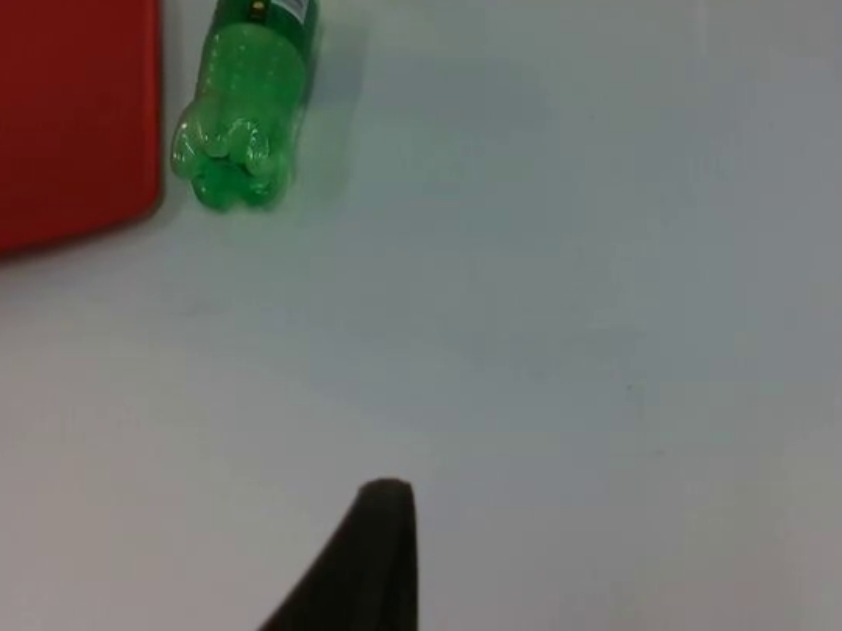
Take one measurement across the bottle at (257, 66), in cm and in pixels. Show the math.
Physical span ≈ 6.1 cm
Edge pixels: (203, 49), (309, 83)
Span in pixels = √((309 - 203)² + (83 - 49)²) = 111 px
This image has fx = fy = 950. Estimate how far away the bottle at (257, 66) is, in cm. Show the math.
Distance = focal length · physical span / span in pixels = 950 · 6.1 / 111 = 52.2 cm
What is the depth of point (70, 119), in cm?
57.3
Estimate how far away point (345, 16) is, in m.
0.639
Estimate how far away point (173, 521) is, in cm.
40.7
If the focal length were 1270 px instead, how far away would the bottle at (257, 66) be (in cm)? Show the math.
Distance = focal length · physical span / span in pixels = 1270 · 6.1 / 111 = 69.8 cm
